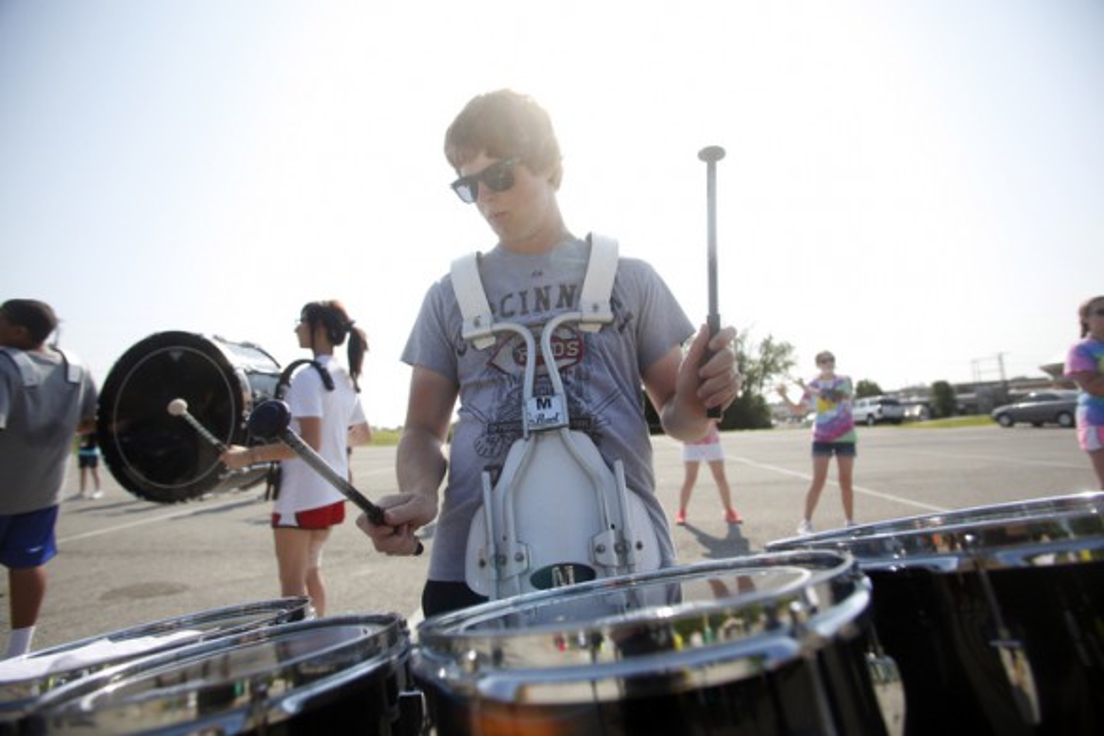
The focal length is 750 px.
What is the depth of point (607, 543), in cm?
97.5
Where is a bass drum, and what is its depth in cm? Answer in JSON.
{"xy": [171, 438], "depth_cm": 294.1}
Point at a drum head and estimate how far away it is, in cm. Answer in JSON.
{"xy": [643, 629], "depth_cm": 59.4}
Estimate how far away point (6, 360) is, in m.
2.47
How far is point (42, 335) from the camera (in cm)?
262.5
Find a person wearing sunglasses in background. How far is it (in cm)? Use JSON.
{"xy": [494, 377], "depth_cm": 114.2}
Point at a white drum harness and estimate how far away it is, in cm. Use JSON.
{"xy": [551, 466], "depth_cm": 102.8}
